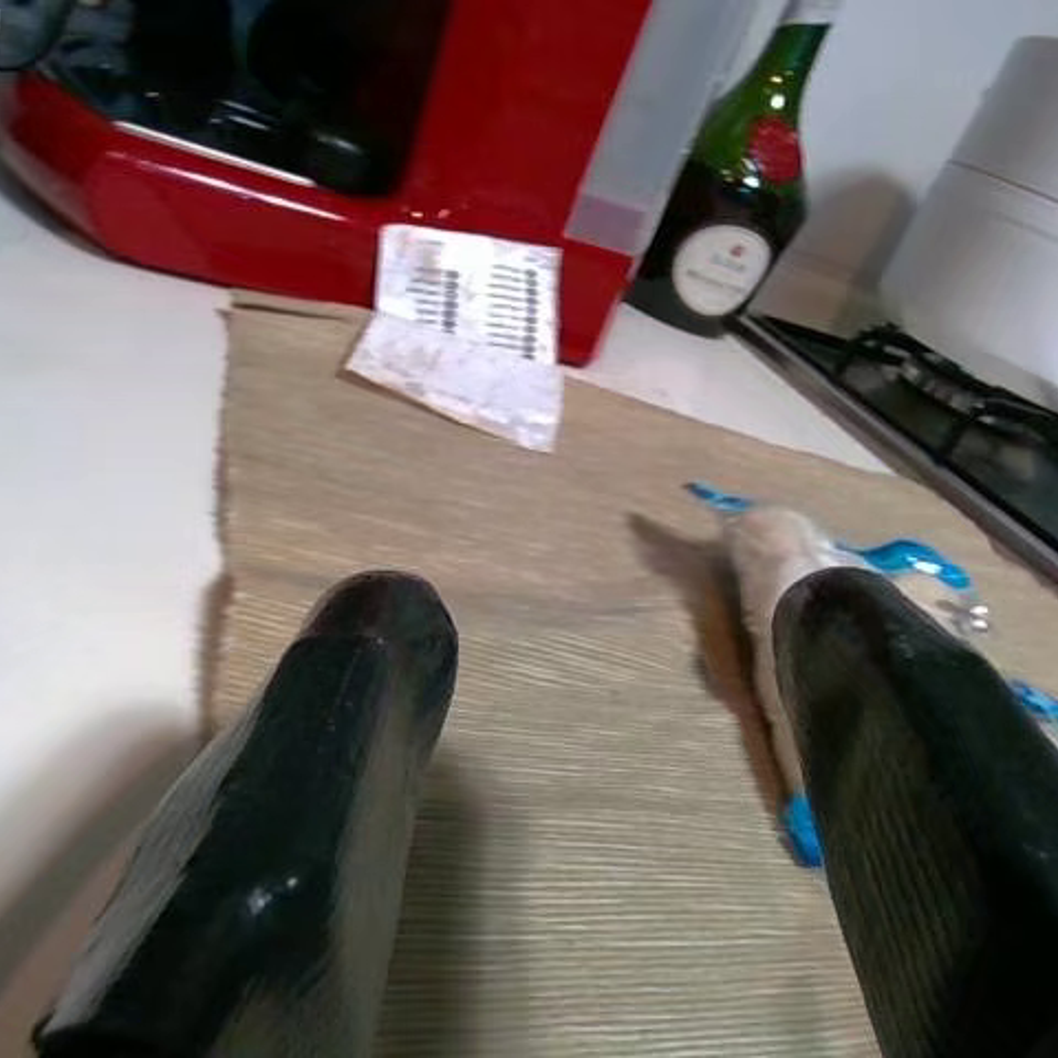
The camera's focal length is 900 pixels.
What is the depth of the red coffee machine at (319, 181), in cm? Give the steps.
Physical size ≈ 24.4 cm
Opposite edges: (25, 181), (671, 181)
Apparent size = 671 − 25 = 646 px
Depth = focal length × physical size ÷ apparent size = 900 × 24.4 ÷ 646 = 34.0 cm
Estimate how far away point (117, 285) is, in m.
0.29
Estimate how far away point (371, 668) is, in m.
0.08
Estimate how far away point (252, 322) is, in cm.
30.0
